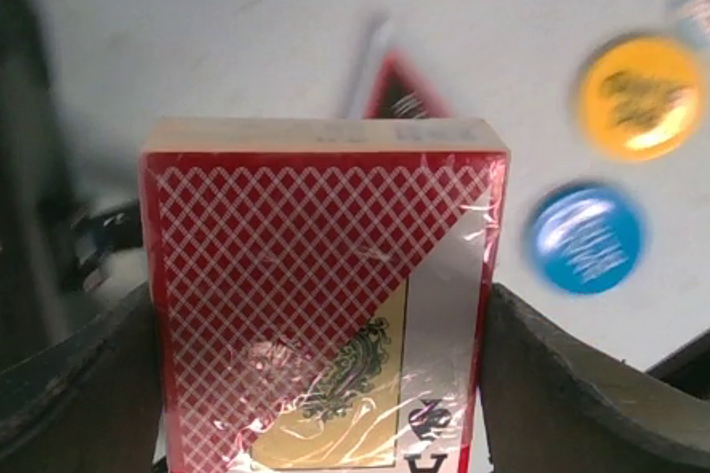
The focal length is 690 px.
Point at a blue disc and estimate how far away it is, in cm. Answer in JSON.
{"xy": [584, 236], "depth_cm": 29.8}
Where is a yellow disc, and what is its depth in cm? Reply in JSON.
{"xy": [645, 82], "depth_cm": 27.5}
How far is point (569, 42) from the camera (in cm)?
27.6
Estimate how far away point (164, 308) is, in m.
0.13
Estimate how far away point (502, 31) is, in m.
0.28
